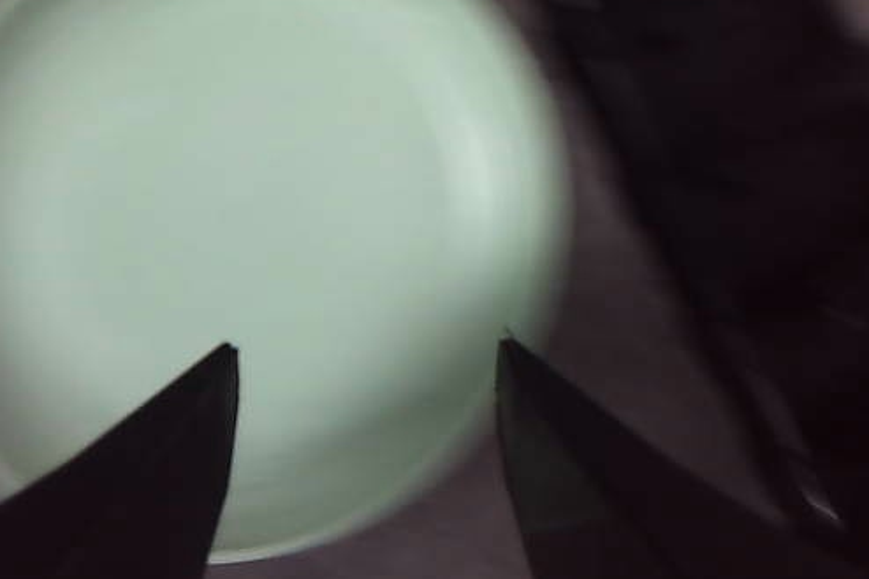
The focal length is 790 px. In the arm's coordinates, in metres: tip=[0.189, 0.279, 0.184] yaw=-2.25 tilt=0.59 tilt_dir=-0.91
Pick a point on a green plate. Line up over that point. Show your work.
Green plate: pixel (240, 120)
Spot straight below the gripper: (293, 353)
Gap right in the image ≈ -0.022 m
Gap up in the image ≈ 0.080 m
Image right, in the arm's axes = (cos(yaw), sin(yaw)) = (cos(-2.25), sin(-2.25)) = (-0.628, -0.778)
Image up, in the arm's axes = (-sin(yaw), cos(yaw)) = (0.778, -0.628)
Move = gap right · image right + gap up · image up = -0.022 · (-0.628, -0.778) + 0.080 · (0.778, -0.628) = (0.076, -0.033) m
New position = tip + move = (0.189, 0.279) + (0.076, -0.033) = (0.265, 0.246) m
Distance to move = √(0.076² + (-0.033)²) = 0.083 m
Already lined up (within 0.02 m)? 0.083 ≥ 0.02, so no
